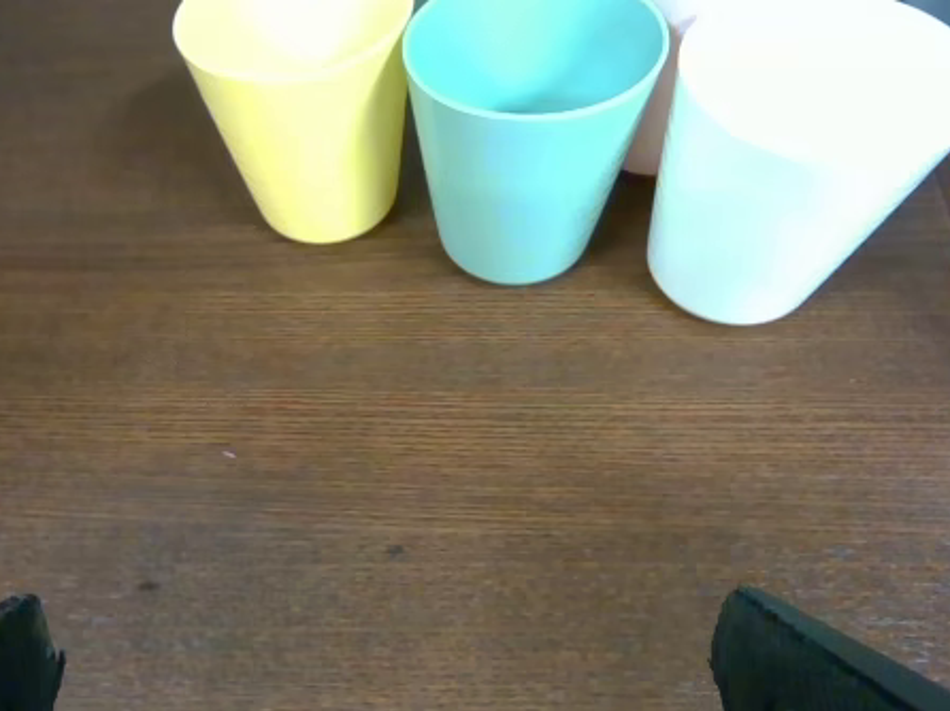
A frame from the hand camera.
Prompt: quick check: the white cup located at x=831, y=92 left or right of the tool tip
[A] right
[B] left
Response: A

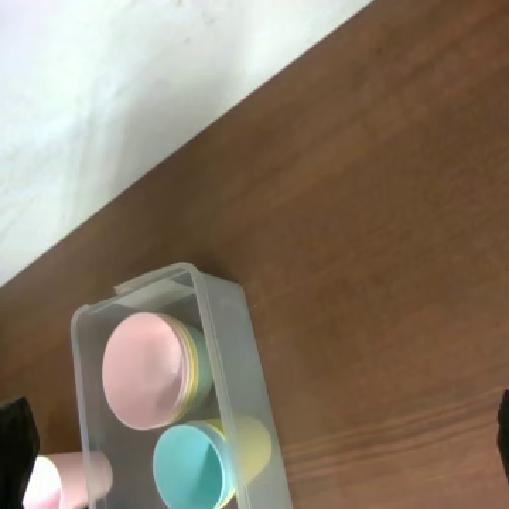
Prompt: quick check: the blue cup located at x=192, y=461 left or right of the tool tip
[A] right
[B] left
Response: B

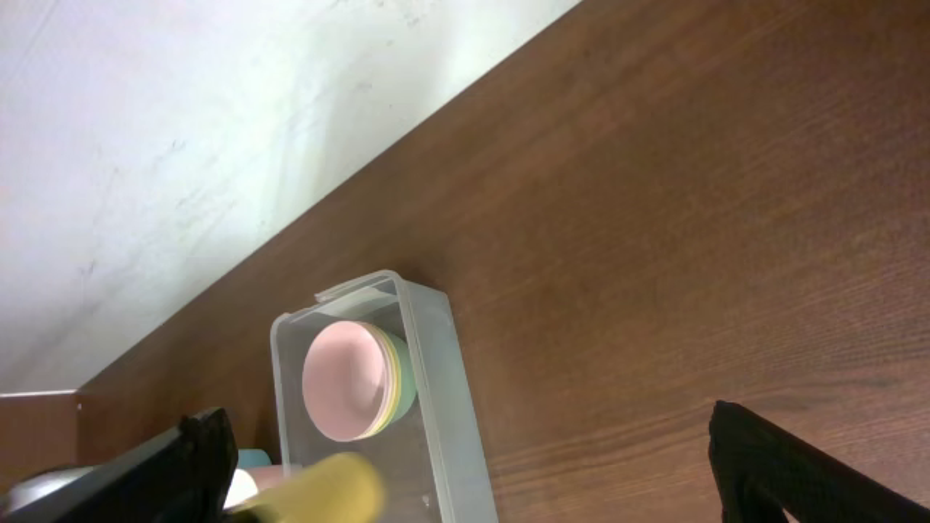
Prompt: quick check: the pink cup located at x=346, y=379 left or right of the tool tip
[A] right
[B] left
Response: B

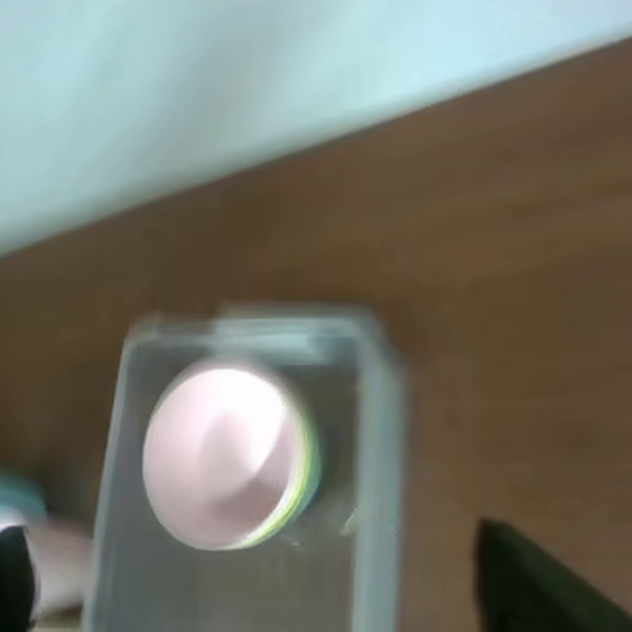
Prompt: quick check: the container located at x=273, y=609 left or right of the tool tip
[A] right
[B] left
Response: A

